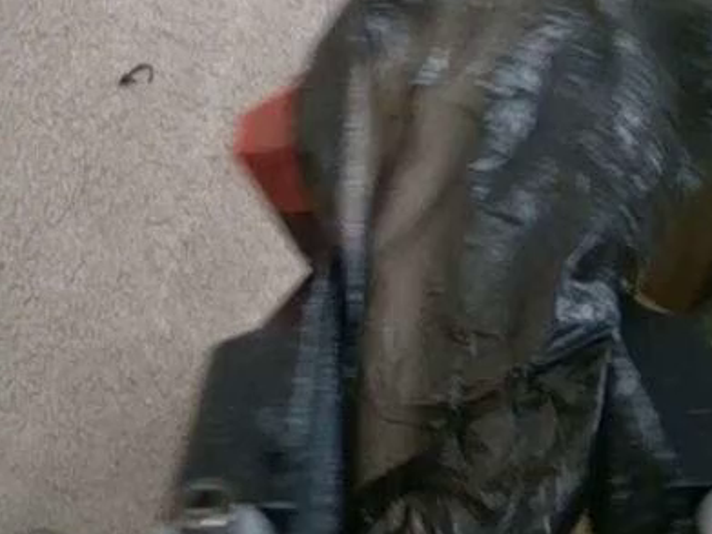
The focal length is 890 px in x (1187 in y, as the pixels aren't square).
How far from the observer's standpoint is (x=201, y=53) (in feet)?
1.640

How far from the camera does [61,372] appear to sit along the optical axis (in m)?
0.419

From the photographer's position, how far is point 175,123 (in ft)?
1.577

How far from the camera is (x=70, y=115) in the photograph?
468mm

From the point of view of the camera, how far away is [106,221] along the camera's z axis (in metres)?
0.451

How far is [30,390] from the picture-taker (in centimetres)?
41.3

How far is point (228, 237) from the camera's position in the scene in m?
0.463

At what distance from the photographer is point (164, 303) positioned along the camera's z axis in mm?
443

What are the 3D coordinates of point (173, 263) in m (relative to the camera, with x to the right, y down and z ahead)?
(-0.091, -0.002, 0.451)

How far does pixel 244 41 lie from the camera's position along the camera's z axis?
20.07 inches

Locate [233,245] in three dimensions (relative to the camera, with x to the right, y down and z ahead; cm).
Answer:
(-6.2, -0.9, 46.2)
